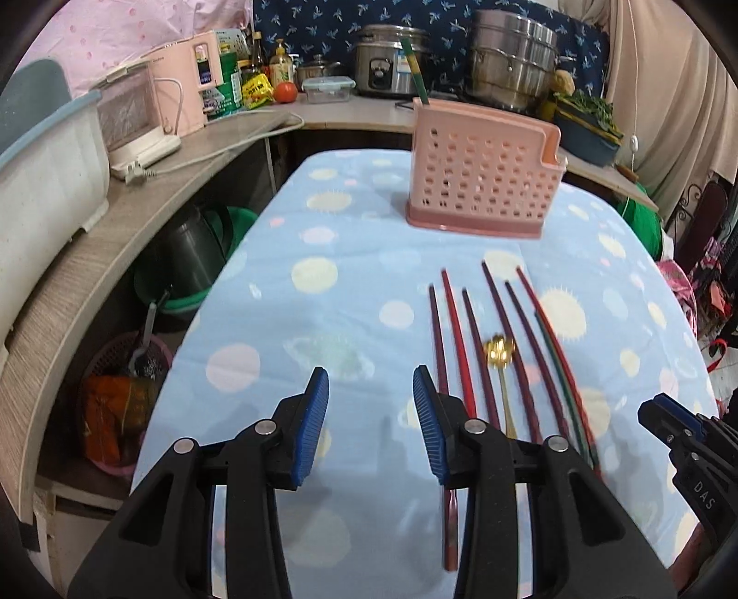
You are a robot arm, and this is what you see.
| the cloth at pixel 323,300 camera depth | 251 millimeters |
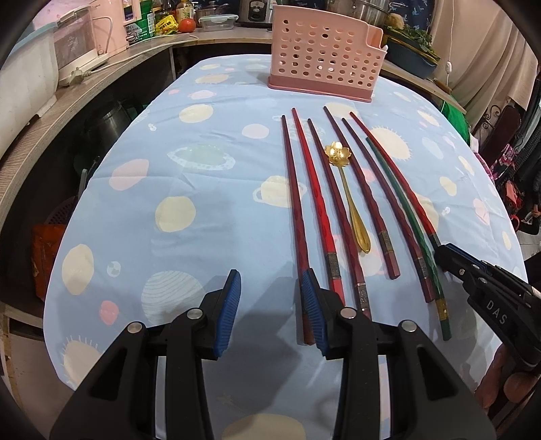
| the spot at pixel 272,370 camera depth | 101 millimeters |
